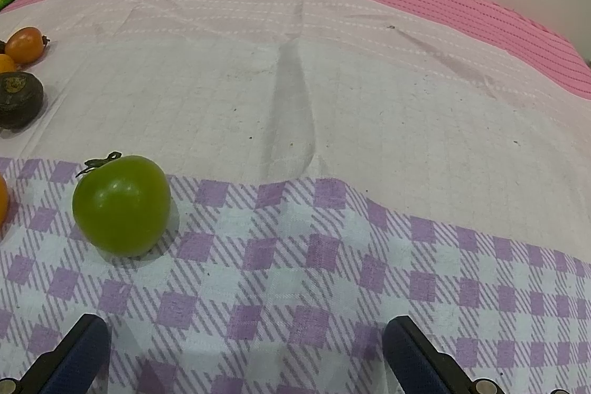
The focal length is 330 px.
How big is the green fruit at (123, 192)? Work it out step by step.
Physical size ~ 3.5 cm
Opposite edges: (112, 255), (130, 155)
Size in pixels = sqrt((130 - 112)**2 + (255 - 155)**2) = 102 px
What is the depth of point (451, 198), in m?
0.133
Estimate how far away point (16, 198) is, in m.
0.135
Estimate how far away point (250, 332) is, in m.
0.107
